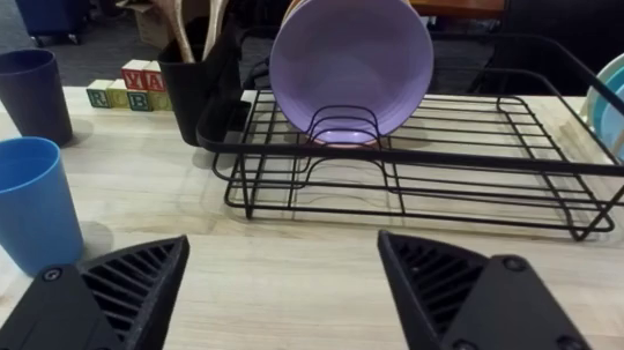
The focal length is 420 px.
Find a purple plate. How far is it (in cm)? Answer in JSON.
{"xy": [354, 56], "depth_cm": 47.2}
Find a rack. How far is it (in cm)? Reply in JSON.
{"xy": [474, 161], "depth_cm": 33.7}
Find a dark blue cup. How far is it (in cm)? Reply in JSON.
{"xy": [30, 104], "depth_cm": 47.6}
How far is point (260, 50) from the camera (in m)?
3.082
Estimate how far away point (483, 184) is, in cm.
46.4
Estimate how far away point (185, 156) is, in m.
0.512
